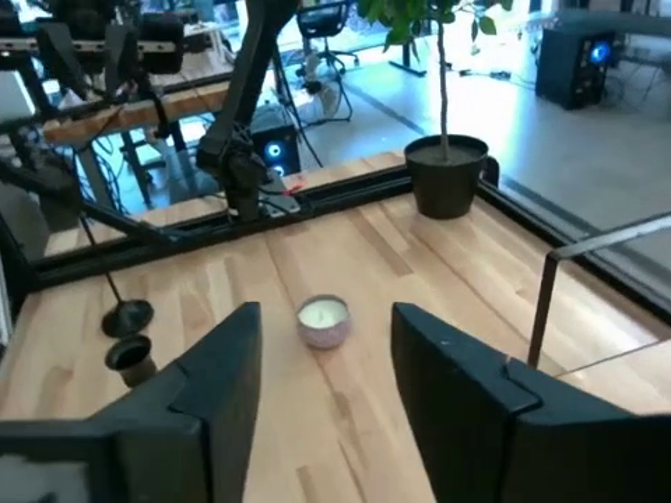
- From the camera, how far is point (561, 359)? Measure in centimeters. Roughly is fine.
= 47
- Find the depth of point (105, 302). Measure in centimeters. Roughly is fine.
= 62
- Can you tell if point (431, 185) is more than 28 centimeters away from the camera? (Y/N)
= Y.
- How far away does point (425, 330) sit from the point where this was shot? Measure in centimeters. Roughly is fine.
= 9
